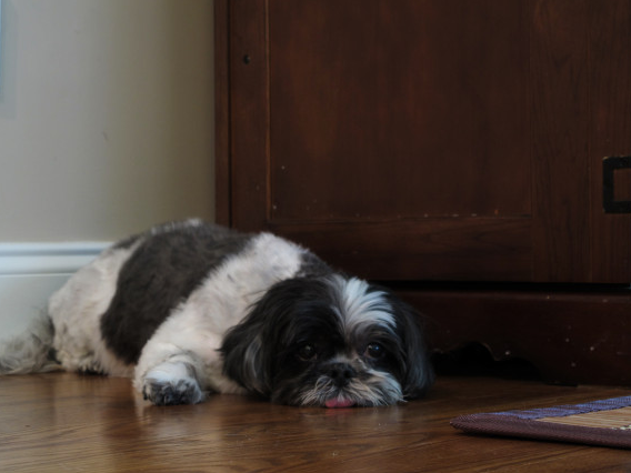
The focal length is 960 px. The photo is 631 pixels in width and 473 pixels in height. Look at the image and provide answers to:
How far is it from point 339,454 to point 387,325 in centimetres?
65

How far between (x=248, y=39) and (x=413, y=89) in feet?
2.15

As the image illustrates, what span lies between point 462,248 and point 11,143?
4.36ft

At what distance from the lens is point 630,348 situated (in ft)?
7.36

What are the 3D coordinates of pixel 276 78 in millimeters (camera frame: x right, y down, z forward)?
(-118, -472, 2874)

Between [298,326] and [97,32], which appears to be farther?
[97,32]

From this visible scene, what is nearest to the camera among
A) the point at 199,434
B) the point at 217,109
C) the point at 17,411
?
the point at 199,434

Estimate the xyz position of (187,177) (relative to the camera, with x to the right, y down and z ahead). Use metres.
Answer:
(-0.42, -0.19, 3.15)

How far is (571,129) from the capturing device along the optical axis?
2.30m

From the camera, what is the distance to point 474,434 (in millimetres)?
1576

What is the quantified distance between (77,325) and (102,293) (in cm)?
11

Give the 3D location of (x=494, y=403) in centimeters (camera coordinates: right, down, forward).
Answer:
(37, 35, 201)

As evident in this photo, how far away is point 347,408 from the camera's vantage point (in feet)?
6.58

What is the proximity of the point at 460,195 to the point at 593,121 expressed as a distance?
40 cm

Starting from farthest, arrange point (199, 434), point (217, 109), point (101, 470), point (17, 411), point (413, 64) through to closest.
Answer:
point (217, 109), point (413, 64), point (17, 411), point (199, 434), point (101, 470)

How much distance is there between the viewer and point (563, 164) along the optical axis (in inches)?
91.5

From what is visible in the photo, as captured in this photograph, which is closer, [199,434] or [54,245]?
[199,434]

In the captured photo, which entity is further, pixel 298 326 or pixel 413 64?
pixel 413 64

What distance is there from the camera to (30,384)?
7.90 ft

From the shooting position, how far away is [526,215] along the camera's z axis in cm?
239

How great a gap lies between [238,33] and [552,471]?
2.04m

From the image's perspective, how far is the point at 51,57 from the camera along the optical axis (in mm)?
2871

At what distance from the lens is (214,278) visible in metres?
2.33
